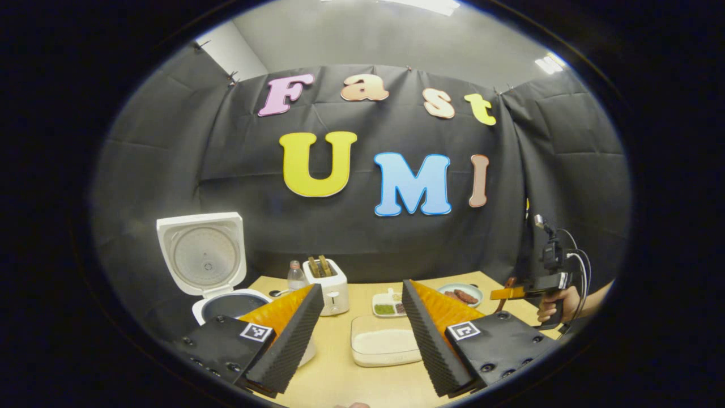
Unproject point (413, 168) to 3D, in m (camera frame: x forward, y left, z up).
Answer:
(0.839, -0.242, 0.221)

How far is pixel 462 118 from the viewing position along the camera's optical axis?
807 mm

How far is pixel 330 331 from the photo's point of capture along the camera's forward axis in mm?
477

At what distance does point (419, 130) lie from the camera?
82.6 cm

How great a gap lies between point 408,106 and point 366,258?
92.5 centimetres

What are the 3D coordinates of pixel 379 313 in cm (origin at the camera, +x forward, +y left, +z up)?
(58.4, -6.3, -45.9)

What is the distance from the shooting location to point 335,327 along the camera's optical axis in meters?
0.501

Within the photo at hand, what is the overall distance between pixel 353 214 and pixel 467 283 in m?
0.723

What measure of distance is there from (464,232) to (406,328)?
653 millimetres

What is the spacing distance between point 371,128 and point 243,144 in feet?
2.192

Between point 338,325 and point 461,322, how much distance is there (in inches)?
24.47

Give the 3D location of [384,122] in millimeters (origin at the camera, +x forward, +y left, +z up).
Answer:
(807, -104, 483)

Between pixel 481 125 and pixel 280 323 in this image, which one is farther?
pixel 481 125

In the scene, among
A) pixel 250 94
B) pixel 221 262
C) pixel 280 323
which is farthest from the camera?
pixel 250 94

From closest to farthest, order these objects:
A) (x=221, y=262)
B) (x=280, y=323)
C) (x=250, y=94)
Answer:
1. (x=280, y=323)
2. (x=221, y=262)
3. (x=250, y=94)

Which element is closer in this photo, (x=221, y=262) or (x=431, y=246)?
(x=221, y=262)

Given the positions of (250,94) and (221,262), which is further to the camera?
(250,94)

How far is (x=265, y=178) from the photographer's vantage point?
2.499 feet

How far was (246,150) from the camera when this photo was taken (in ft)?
2.420

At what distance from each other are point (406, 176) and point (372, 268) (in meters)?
0.534

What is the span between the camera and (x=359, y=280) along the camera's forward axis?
850 millimetres

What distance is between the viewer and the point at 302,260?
0.813 metres

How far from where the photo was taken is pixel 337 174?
0.801 meters
